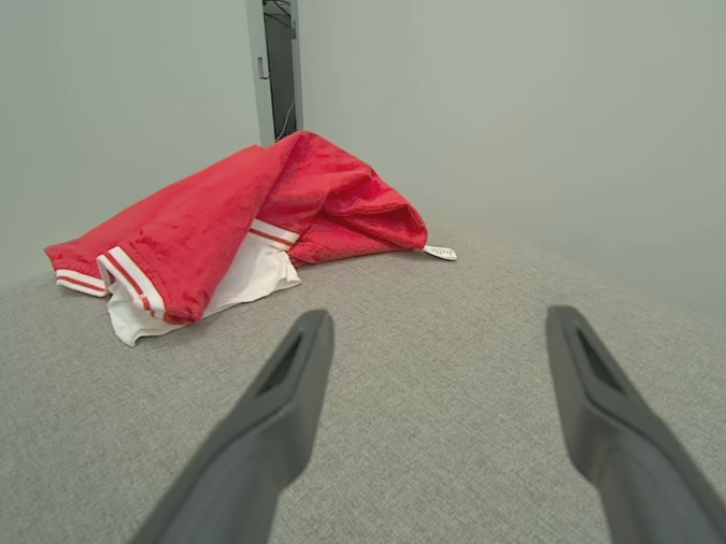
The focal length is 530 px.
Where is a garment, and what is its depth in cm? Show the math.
Location: (287, 204)
Edges: (67, 287), (382, 181)
Span in pixels = sqrt((382 - 67)^2 + (287 - 181)^2) = 332 px
Real span: about 27.4 cm
Distance = focal length * real span / span in pixels = 530 * 27.4 / 332 = 43.7 cm
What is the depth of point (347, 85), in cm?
109.2
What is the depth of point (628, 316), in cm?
40.8
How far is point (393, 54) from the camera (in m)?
0.979
